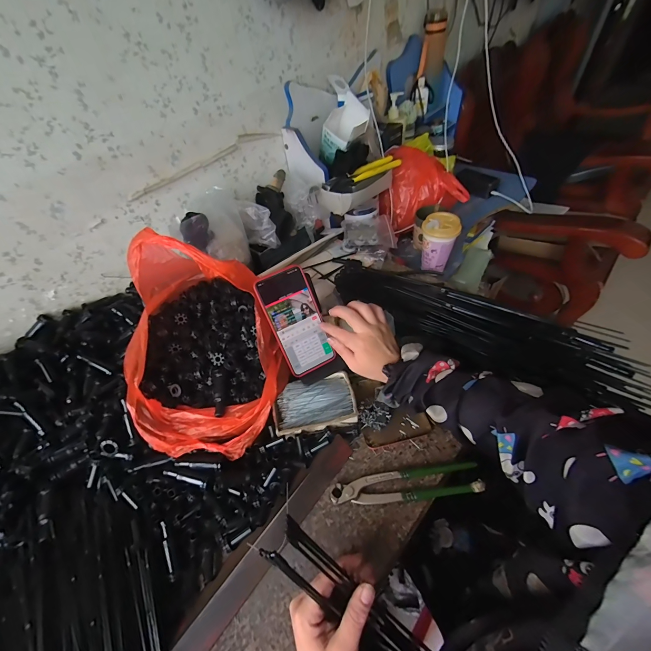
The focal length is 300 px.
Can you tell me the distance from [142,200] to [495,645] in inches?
30.49

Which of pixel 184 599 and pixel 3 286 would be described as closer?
pixel 184 599

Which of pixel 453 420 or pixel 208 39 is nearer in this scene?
pixel 453 420

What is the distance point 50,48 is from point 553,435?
2.570 ft

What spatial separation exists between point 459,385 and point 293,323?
0.798ft

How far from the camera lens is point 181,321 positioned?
48.3 cm

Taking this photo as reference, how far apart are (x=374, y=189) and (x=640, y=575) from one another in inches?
30.30

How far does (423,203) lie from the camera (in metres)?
0.772

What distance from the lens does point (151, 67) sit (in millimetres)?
494

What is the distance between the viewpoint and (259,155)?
0.710 metres

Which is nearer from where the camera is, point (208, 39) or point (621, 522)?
point (621, 522)

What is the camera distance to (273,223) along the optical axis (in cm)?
66.0

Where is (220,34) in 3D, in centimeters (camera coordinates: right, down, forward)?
(-19.1, -52.8, 53.8)

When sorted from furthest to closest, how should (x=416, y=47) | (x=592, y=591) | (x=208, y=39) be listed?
(x=416, y=47) → (x=208, y=39) → (x=592, y=591)

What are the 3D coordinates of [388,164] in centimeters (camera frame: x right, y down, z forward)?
(15.3, -38.9, 71.6)

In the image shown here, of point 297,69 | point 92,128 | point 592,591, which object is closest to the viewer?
point 592,591

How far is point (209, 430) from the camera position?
1.346ft

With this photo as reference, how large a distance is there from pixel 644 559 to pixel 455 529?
37.8 centimetres

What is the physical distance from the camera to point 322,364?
48.0cm

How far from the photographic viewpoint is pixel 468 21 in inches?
40.99

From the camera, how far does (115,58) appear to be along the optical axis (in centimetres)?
45.9

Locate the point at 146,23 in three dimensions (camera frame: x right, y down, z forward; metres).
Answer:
(-0.282, -0.476, 0.467)

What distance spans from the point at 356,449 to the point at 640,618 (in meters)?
0.308
